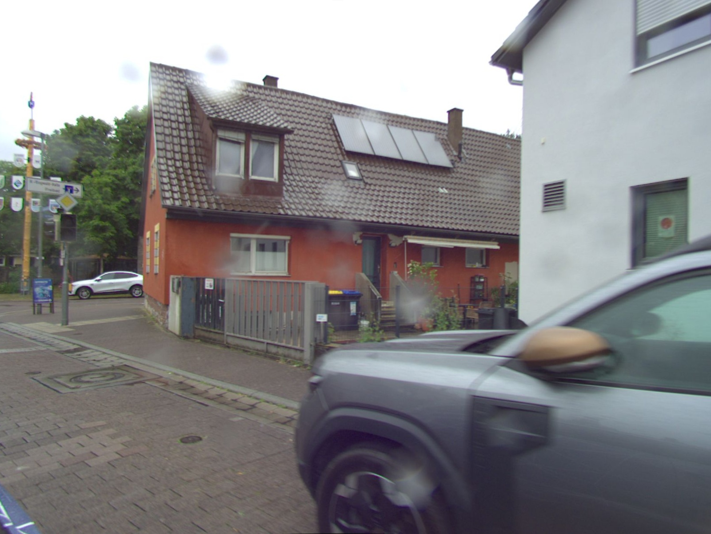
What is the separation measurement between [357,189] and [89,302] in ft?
64.3

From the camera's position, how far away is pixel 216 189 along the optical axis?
37.6 feet

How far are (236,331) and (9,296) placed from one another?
30374 millimetres

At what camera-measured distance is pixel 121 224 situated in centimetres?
3000

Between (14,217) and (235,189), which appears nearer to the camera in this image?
(235,189)

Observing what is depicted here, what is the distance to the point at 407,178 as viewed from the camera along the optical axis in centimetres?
1618

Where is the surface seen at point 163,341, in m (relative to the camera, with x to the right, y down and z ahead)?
(-4.39, 1.66, 9.97)

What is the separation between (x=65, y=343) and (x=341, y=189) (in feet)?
27.7

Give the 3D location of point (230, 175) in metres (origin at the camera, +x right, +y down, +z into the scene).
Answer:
(-3.39, -2.41, 11.86)

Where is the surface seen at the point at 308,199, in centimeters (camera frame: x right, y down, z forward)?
(-136, -191, 1275)

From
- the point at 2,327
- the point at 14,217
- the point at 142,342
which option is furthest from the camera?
the point at 14,217

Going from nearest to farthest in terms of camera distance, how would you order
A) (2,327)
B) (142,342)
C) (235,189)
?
(142,342) < (235,189) < (2,327)

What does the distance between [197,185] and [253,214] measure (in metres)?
1.80

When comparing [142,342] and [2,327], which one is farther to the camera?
[2,327]

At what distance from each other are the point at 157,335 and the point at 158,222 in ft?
10.6

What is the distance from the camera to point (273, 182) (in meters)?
12.4

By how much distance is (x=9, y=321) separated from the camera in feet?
48.4

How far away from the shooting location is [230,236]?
1159 centimetres

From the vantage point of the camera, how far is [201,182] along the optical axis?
38.9 ft

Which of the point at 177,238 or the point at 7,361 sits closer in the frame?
the point at 7,361

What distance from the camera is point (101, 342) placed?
9604 millimetres

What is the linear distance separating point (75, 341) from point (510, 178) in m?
17.0

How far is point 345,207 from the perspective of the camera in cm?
1301
